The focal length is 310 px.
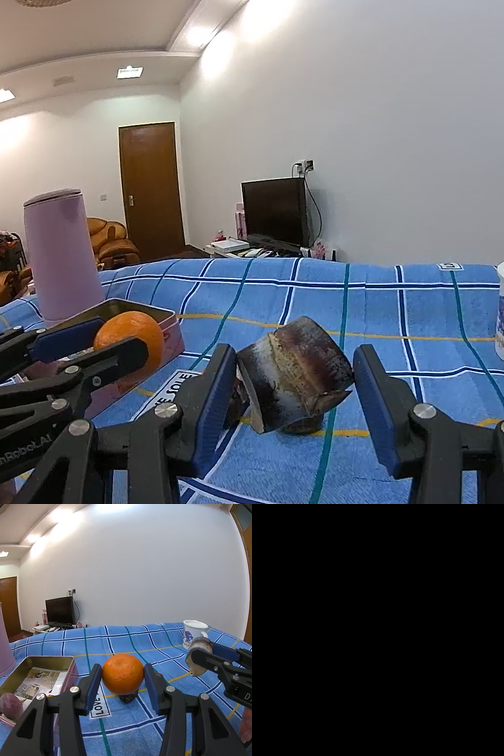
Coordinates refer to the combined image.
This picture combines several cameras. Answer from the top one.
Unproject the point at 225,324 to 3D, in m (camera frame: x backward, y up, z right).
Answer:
(-0.389, -0.094, -0.035)

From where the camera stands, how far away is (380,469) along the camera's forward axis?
0.494ft

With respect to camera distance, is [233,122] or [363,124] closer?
[363,124]

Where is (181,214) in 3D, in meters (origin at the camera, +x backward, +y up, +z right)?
(-4.600, 0.580, -1.103)

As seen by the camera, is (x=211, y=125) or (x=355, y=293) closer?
(x=355, y=293)

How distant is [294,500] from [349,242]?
1.68m

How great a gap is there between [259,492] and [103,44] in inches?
162.34

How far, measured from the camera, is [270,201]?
214.1 centimetres

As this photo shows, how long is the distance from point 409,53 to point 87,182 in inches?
164.47

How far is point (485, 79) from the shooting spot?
823 mm

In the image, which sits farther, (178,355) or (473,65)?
(473,65)

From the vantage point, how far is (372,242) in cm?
155.9

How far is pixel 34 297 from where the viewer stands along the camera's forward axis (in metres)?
0.53

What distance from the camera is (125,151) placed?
4069mm

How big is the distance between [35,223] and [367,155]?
1.52 meters

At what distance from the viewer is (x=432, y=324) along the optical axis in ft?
1.05

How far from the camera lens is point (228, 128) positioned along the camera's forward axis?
9.440 feet
